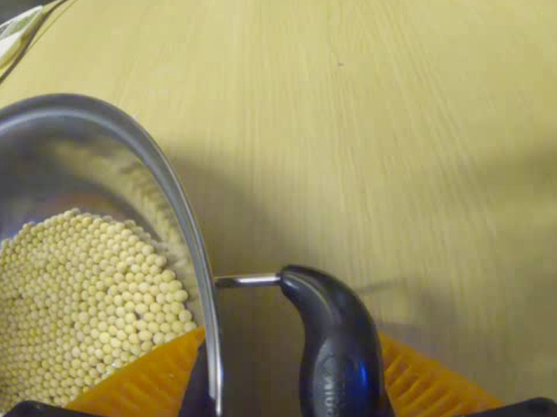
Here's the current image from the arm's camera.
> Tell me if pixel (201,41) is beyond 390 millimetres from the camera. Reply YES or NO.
NO.
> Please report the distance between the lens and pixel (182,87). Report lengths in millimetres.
Approx. 260 millimetres.
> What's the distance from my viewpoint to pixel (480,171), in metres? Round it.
Approx. 0.18 metres.
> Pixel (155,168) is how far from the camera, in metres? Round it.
Approx. 0.13 metres.
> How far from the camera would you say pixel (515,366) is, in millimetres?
Approx. 133 millimetres.
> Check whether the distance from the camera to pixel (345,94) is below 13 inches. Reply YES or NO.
YES.
